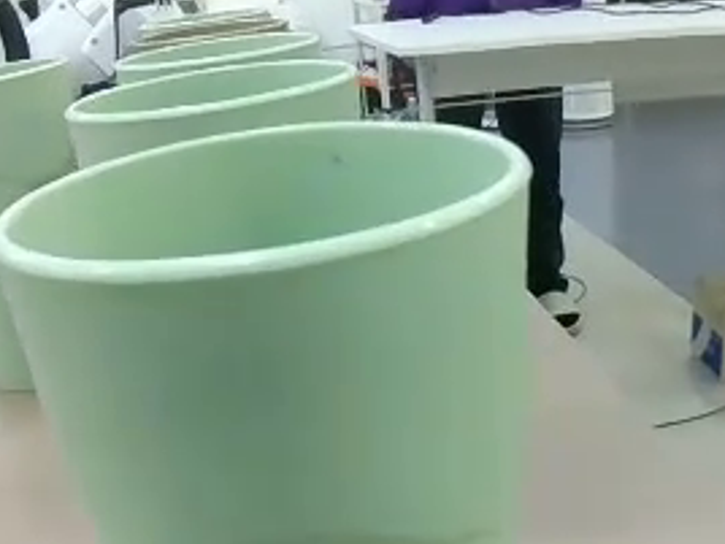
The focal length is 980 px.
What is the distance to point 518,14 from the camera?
7.209 ft

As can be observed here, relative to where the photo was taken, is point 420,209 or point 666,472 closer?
point 420,209

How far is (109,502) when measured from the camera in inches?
5.42

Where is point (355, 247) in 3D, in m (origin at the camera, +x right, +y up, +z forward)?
(-0.001, 0.003, 0.120)

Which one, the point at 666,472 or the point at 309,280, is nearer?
the point at 309,280

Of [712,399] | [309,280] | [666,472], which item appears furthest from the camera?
[712,399]

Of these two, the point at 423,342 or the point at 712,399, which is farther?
the point at 712,399

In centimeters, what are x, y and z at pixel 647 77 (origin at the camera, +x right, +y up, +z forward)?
(58.2, 40.2, 189.2)

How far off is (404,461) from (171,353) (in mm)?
36

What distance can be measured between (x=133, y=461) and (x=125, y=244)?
0.182 feet

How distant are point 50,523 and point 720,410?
2.055 meters

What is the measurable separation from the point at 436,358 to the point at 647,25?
1.876 metres

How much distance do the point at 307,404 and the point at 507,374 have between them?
35 mm

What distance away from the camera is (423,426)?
5.23 inches

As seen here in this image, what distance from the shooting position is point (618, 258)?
3.220 metres

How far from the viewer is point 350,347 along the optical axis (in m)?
0.123

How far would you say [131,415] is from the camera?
0.416 feet

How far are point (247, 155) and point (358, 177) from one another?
0.072 ft

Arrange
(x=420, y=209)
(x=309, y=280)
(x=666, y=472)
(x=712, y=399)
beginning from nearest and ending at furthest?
(x=309, y=280) → (x=420, y=209) → (x=666, y=472) → (x=712, y=399)

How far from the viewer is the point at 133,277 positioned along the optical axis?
118 millimetres

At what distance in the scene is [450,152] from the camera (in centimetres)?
16.8

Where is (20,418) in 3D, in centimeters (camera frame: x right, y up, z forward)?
(-16.9, -7.1, 45.2)

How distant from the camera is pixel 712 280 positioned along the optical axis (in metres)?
2.330
